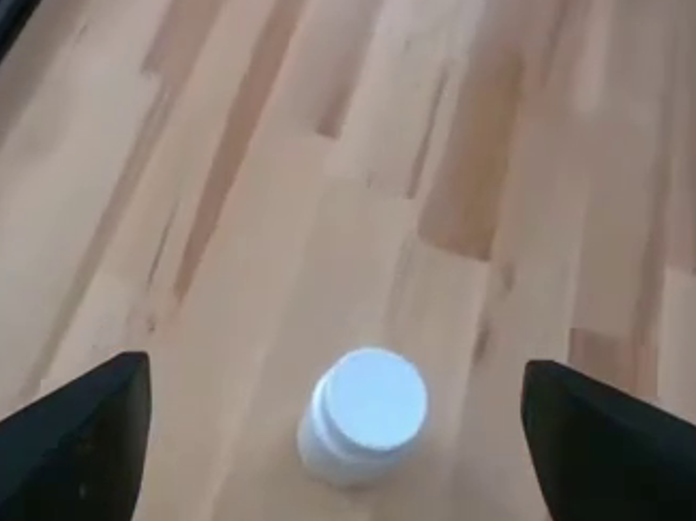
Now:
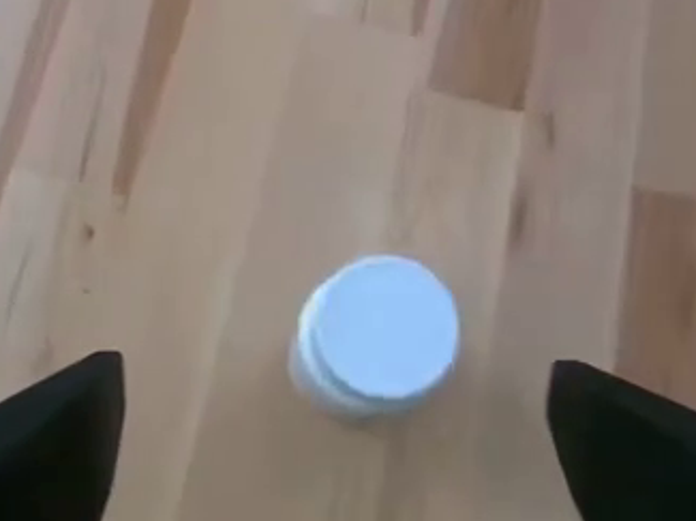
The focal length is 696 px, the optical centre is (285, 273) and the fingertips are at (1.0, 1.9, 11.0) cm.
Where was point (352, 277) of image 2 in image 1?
[352, 359]
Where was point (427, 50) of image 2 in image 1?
[417, 210]
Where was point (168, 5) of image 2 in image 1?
[226, 161]
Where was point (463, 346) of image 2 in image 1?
[432, 432]
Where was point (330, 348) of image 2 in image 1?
[336, 407]
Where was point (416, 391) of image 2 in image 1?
[396, 447]
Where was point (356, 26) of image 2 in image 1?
[365, 189]
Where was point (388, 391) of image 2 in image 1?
[374, 442]
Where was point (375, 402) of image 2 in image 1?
[363, 453]
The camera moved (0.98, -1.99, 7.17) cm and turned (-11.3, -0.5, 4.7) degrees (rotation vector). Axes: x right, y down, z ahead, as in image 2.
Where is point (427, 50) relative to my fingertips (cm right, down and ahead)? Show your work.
Match in image 1: (417, 210)
Lens distortion: small
With the camera's turn undone = (417, 210) rotated by (11.3, 0.5, -4.7) degrees = (417, 56)
Parallax in x = 417 - 427 = -10 px
Pixels from centre = 417 - 285 = 132 px
Depth = (focal length * move right - pixels from centre * move ahead) / parallax = (696 * 0.98 - 132 * 7.17) / (-10) = (682.08 - 946.44) / (-10) = -264.36 / (-10) = 26.4 cm
Right of the camera = (x - centre x) * depth / focal length = (427 - 285) * 26.4 / 696 = 5.4 cm
Down from the camera = (y - centre y) * depth / focal length = (50 - 273) * 26.4 / 696 = -8.5 cm
From the fingertips = (right, down, depth) - fingertips = (5.4, -8.5, 26.4) - (1.0, 1.9, 11.0) = (4.4, -10.4, 15.4) cm
If I closed now, would that point be between the fingertips? no
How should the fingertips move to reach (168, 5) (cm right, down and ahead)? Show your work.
Match in image 1: (226, 161)
Lens distortion: small
With the camera's turn undone = (226, 161) rotated by (11.3, 0.5, -4.7) degrees = (214, 19)
Parallax in x = 214 - 168 = 46 px
Pixels from centre = 214 - 285 = -71 px
Depth = (focal length * move right - pixels from centre * move ahead) / parallax = (696 * 0.98 - (-71) * 7.17) / 46 = (682.08 - (-509.07)) / 46 = 1191.15 / 46 = 25.9 cm
Right of the camera = (x - centre x) * depth / focal length = (168 - 285) * 25.9 / 696 = -4.4 cm
Down from the camera = (y - centre y) * depth / focal length = (5 - 273) * 25.9 / 696 = -10.0 cm
From the fingertips = (right, down, depth) - fingertips = (-4.4, -10.0, 25.9) - (1.0, 1.9, 11.0) = (-5.4, -11.9, 14.9) cm
If I closed now, would that point be between the fingertips? no
